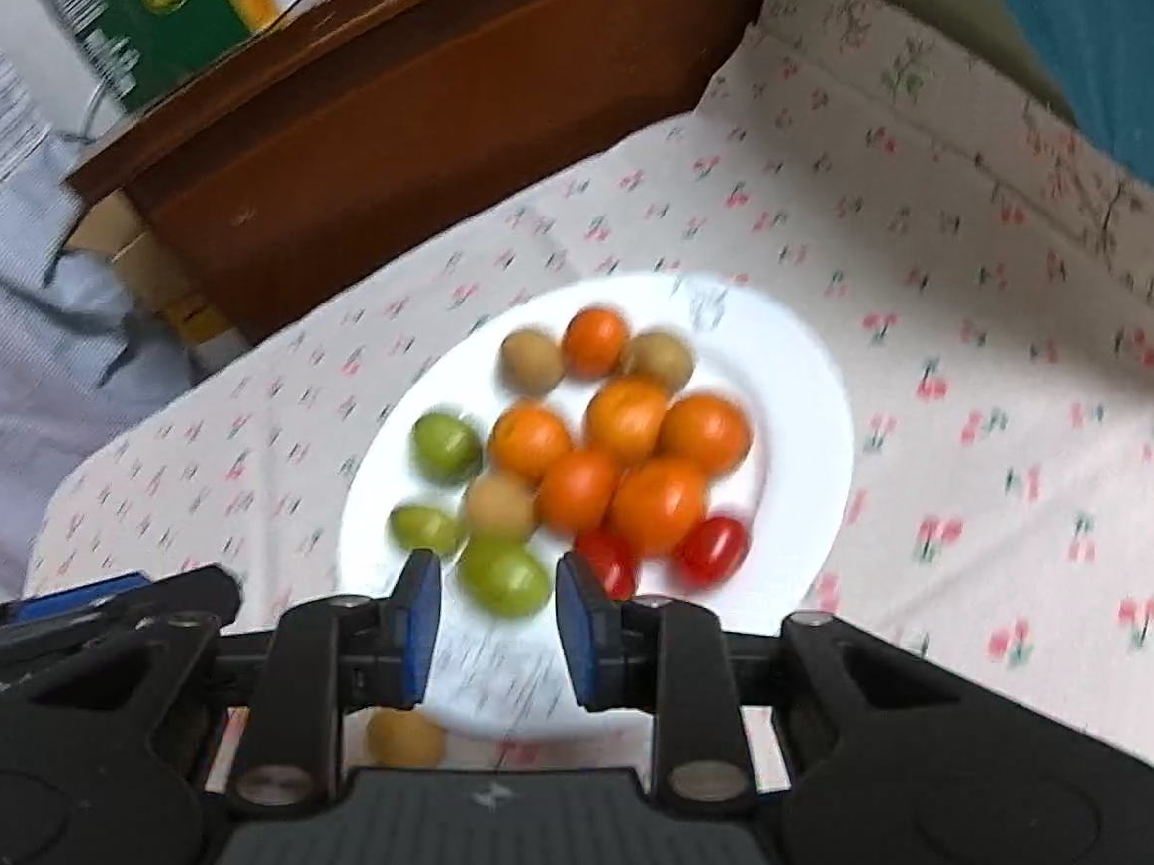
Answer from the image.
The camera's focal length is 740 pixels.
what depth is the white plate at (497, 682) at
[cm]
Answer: 22.7 centimeters
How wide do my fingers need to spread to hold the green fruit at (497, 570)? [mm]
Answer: 33 millimeters
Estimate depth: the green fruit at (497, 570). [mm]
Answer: 240 millimeters
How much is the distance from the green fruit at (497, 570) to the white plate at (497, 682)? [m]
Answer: 0.037 meters
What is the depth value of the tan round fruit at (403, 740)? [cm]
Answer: 22.0 centimeters
